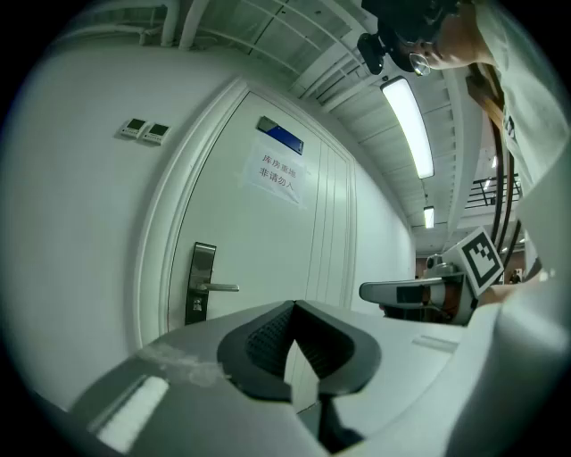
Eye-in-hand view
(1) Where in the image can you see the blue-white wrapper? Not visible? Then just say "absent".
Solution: absent
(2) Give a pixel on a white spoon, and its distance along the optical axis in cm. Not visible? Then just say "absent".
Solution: absent
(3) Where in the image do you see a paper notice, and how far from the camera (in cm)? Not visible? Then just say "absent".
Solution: [277, 178], 61 cm
